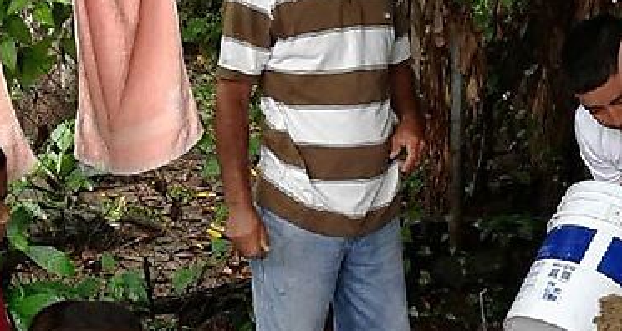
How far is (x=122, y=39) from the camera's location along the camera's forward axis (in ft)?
8.66

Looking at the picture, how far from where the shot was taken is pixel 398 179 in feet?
10.2

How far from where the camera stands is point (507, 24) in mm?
5667

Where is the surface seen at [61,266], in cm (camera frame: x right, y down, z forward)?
(-73, 30, 363)

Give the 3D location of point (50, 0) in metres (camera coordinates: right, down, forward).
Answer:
(-0.70, -0.44, 3.39)

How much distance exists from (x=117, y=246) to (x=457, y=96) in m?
1.70

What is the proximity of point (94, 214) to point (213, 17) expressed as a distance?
125cm

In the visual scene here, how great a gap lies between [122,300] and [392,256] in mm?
1675

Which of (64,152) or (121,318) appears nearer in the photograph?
(121,318)

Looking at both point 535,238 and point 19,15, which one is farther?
point 535,238

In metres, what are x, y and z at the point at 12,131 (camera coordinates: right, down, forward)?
(-0.61, -0.07, 2.56)

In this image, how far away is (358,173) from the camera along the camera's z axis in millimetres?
2995

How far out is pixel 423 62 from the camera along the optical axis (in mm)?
5498

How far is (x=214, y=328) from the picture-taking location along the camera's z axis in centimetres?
493

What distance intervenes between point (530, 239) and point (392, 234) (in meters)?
2.70

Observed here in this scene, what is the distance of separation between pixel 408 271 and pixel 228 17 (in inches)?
105

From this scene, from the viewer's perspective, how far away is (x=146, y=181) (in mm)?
6580

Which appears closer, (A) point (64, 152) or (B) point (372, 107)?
(B) point (372, 107)

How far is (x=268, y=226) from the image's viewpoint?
303 centimetres

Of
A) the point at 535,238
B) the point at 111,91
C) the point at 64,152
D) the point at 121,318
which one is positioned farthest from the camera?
the point at 535,238

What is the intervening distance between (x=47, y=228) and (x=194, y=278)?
0.68 metres

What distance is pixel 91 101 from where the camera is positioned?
2.60m

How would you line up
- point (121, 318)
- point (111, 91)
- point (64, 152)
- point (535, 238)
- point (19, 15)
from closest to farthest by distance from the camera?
1. point (121, 318)
2. point (111, 91)
3. point (19, 15)
4. point (64, 152)
5. point (535, 238)
